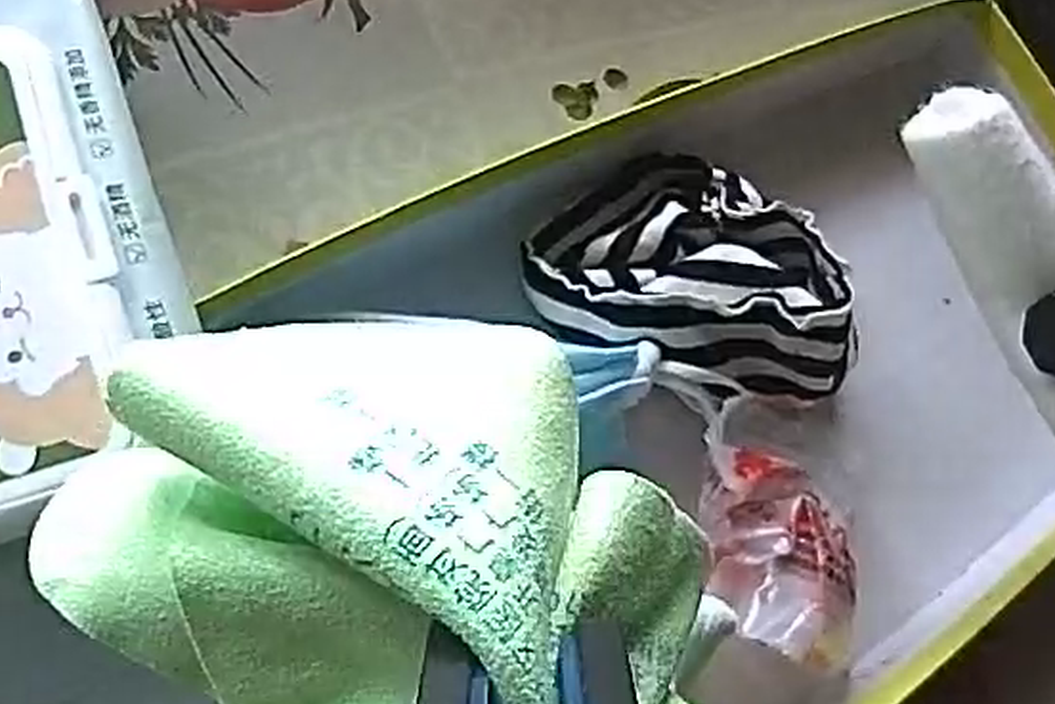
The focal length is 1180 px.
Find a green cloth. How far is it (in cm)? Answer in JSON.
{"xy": [322, 494], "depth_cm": 11.9}
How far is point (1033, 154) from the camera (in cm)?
24.3
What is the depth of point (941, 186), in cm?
25.0
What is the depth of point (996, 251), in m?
0.25
